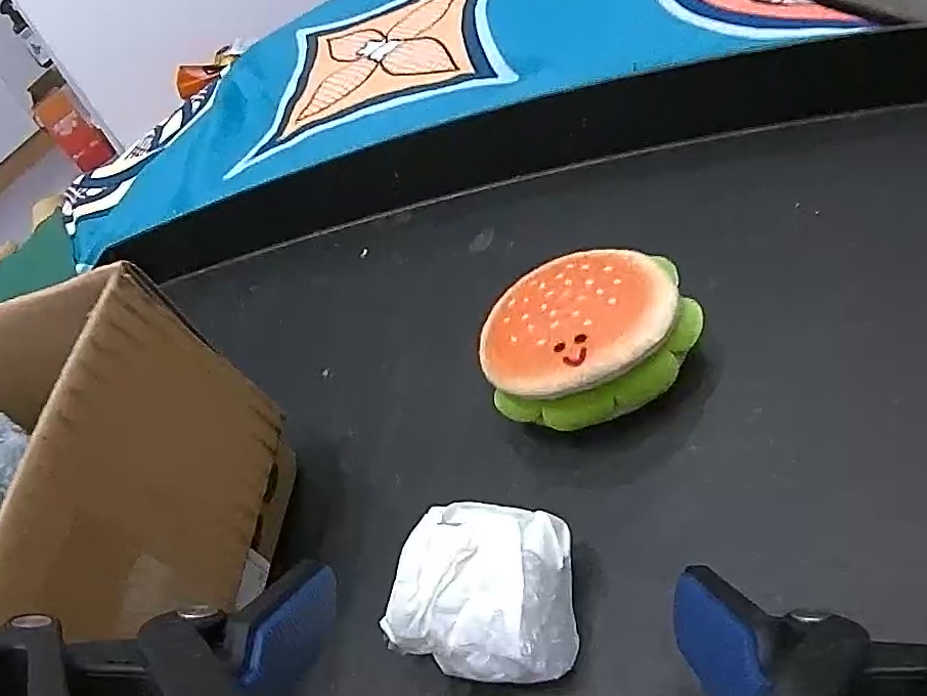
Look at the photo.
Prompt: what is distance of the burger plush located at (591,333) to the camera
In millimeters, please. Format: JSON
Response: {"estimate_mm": 193}

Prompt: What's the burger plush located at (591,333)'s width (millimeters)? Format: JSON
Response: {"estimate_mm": 59}

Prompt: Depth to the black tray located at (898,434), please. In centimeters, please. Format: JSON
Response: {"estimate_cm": 17.7}

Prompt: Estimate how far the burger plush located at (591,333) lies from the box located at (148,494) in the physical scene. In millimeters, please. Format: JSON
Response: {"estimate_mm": 120}

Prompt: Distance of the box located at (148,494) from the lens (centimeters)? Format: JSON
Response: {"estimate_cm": 17.6}

